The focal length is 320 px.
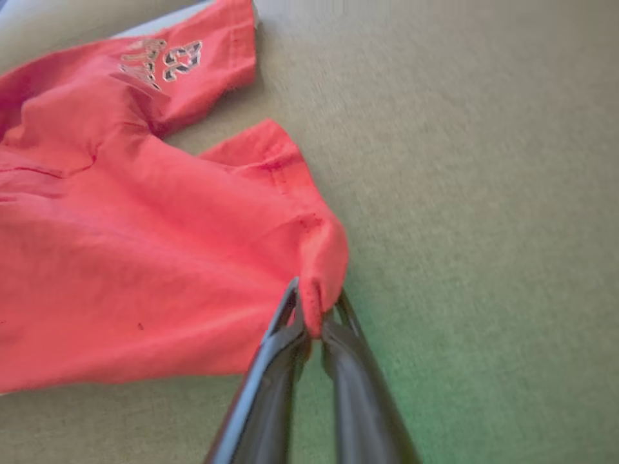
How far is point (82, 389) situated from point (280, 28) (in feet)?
0.906

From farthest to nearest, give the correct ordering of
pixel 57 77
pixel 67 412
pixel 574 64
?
pixel 57 77 > pixel 574 64 > pixel 67 412

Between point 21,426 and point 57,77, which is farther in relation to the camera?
point 57,77

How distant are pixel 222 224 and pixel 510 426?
0.487 feet

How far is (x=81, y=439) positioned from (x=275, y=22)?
0.306 meters

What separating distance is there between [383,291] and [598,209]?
4.18 inches

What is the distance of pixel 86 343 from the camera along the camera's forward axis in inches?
5.62

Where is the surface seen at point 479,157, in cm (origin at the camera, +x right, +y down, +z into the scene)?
(8.8, -3.8, 16.6)

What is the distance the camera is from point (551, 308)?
5.10 inches

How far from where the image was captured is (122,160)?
17.9cm

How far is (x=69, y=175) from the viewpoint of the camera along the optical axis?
19.2 cm

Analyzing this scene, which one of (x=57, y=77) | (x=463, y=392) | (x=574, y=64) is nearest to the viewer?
(x=463, y=392)

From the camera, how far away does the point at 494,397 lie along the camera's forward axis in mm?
120

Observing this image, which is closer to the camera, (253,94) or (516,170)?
(516,170)

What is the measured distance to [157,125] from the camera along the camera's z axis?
206 mm

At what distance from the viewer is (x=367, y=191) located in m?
0.168

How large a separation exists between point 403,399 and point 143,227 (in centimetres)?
15.1

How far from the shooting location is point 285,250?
0.459 ft

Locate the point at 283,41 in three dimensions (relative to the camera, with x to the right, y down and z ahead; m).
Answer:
(-0.019, -0.142, 0.248)

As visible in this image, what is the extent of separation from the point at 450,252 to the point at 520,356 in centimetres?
5.1

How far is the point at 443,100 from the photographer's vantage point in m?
0.189

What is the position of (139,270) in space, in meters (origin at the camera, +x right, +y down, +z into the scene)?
(-0.079, 0.018, 0.147)
